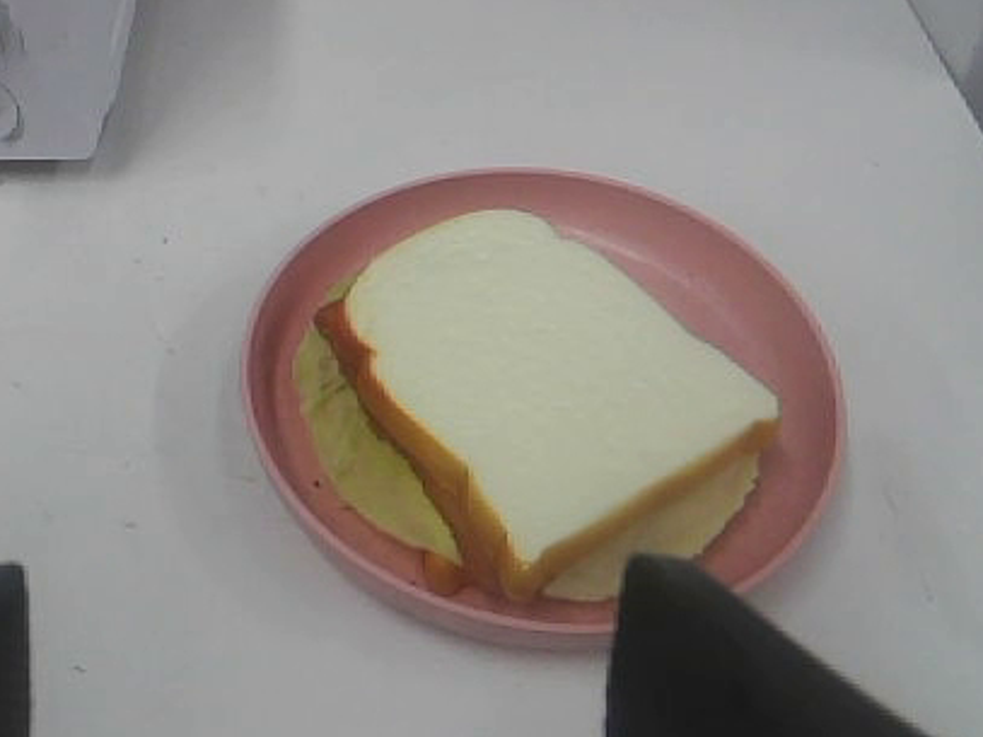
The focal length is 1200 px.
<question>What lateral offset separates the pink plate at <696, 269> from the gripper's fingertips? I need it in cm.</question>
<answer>right by 15.5</answer>
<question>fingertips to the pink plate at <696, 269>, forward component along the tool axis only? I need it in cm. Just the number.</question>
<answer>34.7</answer>
